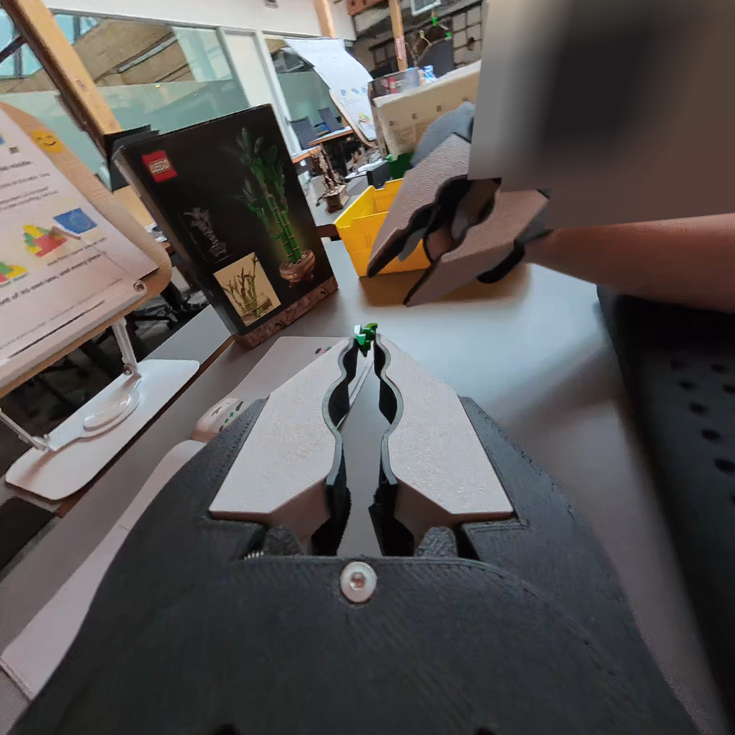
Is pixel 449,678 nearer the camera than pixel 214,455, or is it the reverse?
pixel 449,678
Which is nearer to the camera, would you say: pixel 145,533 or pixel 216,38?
pixel 145,533
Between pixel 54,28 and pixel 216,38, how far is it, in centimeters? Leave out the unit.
378.1
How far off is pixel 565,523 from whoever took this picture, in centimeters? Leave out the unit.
6.2
